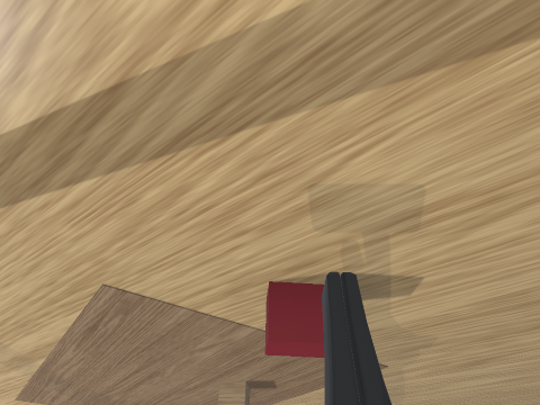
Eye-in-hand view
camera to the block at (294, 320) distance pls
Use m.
Roughly 0.305m from the viewpoint.

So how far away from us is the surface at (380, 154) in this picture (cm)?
Maybe 21.3cm.

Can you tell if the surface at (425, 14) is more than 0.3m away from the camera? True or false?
False.

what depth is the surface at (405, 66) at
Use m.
0.172m, roughly.

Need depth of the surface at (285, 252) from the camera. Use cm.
Around 29.0cm.

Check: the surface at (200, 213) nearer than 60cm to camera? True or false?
True.

